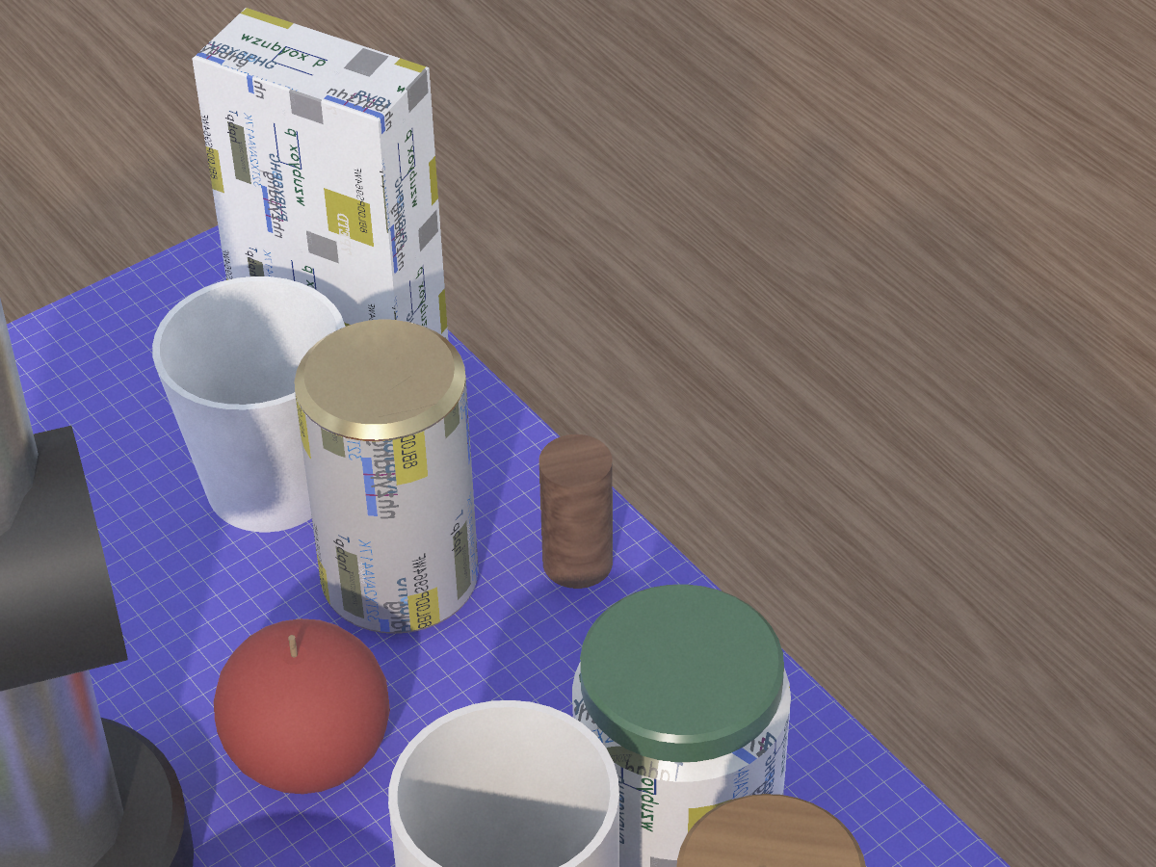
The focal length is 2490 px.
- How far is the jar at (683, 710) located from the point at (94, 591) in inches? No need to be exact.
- 8 in.
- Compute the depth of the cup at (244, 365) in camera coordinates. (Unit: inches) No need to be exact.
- 42 in.
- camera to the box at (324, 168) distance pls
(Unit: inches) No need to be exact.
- 40 in.
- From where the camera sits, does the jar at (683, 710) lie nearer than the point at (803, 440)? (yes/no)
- Yes.
